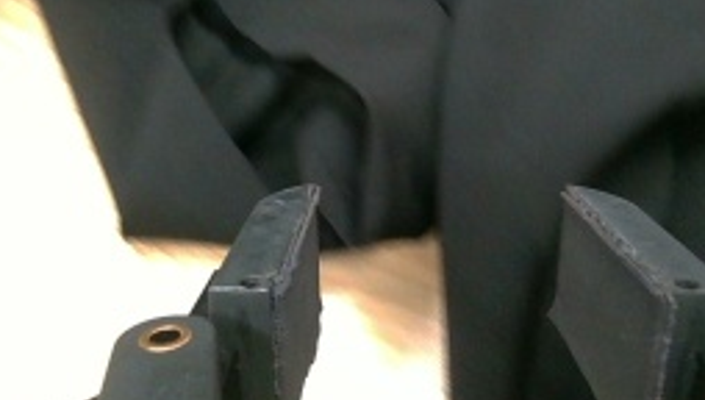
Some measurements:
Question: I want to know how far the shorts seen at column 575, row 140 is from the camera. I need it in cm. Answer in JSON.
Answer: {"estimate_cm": 14.9}

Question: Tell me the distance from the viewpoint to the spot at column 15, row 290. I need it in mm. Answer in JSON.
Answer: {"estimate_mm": 179}

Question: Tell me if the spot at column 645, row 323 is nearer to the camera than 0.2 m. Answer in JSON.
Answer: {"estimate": true}

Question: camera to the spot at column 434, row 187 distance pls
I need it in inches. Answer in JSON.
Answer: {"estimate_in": 6.5}

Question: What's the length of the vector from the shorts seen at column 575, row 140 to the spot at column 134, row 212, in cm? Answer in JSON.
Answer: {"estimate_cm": 12.8}

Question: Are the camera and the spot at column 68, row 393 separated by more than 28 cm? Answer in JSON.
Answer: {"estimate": false}

